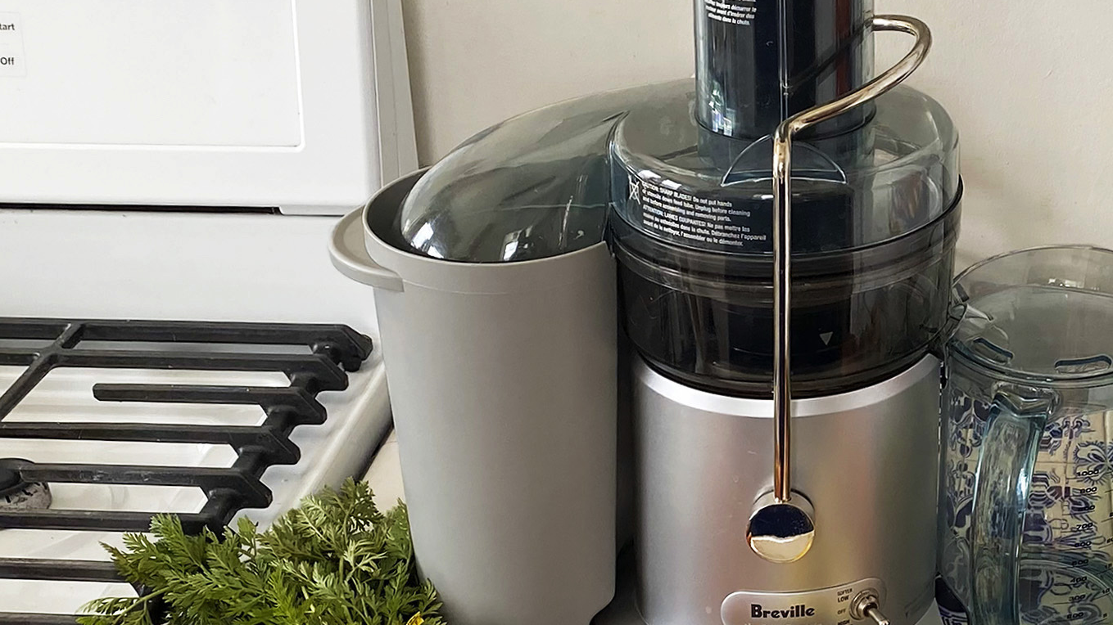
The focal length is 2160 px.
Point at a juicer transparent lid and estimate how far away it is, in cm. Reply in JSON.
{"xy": [676, 178], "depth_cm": 95.8}
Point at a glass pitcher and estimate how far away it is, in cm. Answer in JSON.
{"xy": [1049, 447], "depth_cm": 104.9}
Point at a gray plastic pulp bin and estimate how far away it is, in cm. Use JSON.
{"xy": [497, 437], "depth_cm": 99.7}
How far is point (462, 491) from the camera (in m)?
1.011
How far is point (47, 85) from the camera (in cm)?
122.3
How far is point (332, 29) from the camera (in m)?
1.196
